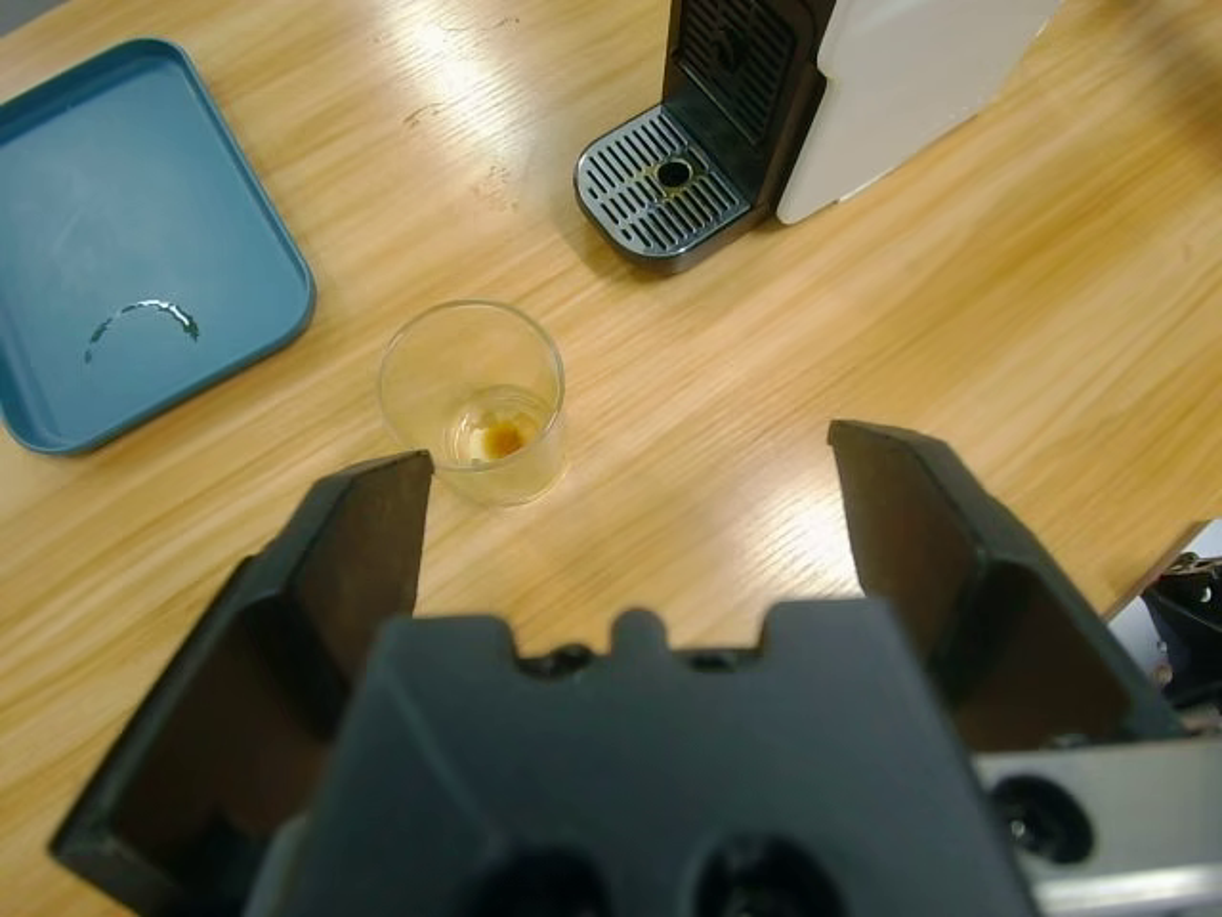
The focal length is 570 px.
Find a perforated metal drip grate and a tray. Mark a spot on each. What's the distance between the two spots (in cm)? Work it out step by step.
Perforated metal drip grate: at (652, 186), depth ≈ 30.9 cm
Tray: at (155, 276), depth ≈ 30.8 cm
Gap in the image plane ≈ 27.7 cm
Depth gap = 30.9 - 30.8 = 0.1 cm
Distance = sqrt(gap in the image plane^2 + depth gap^2) = sqrt(27.7^2 + 0.1^2) = 27.7 cm
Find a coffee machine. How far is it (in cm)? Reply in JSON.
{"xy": [795, 100], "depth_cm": 24.3}
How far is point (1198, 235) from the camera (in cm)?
35.2
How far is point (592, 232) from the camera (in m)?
0.329
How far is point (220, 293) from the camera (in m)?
0.307
